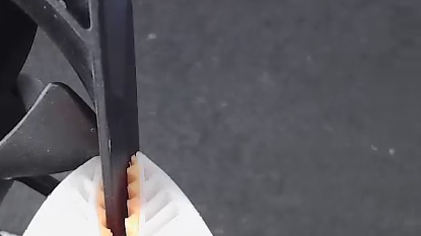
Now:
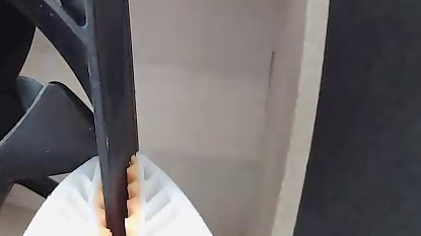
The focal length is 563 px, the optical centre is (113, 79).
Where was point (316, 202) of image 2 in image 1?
out of view
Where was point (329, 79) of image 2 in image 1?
out of view
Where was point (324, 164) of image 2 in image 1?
out of view
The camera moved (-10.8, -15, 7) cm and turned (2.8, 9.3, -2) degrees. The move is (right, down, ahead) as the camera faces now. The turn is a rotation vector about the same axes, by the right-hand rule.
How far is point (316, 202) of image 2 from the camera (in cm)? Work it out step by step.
Match in image 1: out of view, so can't triangulate
Estimated depth ≈ 21.8 cm
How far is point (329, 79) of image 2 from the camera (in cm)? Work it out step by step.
Match in image 1: out of view, so can't triangulate
Estimated depth ≈ 21.3 cm
